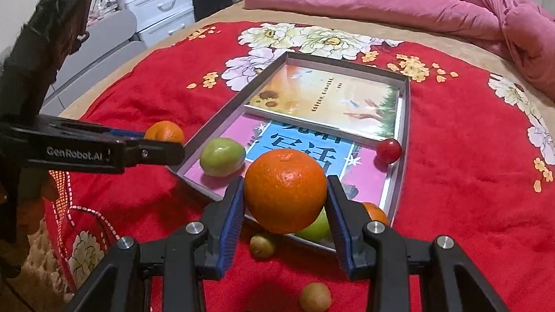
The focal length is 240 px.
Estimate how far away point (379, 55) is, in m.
0.447
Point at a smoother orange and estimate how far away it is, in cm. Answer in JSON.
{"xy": [286, 192], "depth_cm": 9.7}
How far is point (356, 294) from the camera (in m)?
0.153
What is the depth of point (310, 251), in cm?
18.8
